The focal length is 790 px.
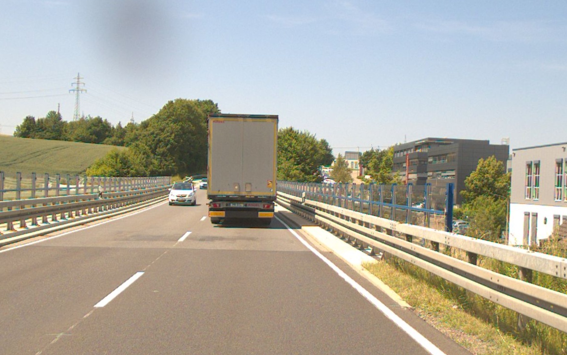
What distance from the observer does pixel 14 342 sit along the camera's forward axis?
25.2 ft

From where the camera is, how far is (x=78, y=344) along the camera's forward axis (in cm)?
759

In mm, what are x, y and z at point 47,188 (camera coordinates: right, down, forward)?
(-9357, 430, 31022)

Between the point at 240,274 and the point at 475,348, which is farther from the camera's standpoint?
the point at 240,274

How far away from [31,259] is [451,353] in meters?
11.0

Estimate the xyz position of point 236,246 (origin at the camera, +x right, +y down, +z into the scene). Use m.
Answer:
(-1.19, 1.71, 20.25)

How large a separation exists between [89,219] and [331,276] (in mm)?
18988

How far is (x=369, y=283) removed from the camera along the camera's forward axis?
42.7 ft

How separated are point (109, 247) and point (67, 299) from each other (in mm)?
8640

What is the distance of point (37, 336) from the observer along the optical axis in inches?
316

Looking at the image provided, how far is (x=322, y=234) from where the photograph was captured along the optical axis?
24.6 metres

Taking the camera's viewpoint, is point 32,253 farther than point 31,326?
Yes

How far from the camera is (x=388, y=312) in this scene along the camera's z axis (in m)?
9.90

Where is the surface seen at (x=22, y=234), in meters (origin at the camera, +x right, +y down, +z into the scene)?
(-7.26, 1.52, 21.80)

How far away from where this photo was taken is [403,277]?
12.9 m

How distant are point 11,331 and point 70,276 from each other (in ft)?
17.0

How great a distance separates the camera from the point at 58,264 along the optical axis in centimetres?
1531

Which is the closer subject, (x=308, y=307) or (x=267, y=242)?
(x=308, y=307)

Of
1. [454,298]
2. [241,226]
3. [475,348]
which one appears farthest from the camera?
[241,226]

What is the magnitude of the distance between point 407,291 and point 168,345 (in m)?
5.04

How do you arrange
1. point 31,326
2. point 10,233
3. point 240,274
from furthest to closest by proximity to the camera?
1. point 10,233
2. point 240,274
3. point 31,326

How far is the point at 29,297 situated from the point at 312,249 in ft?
33.5

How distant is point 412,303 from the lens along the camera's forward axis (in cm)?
1080
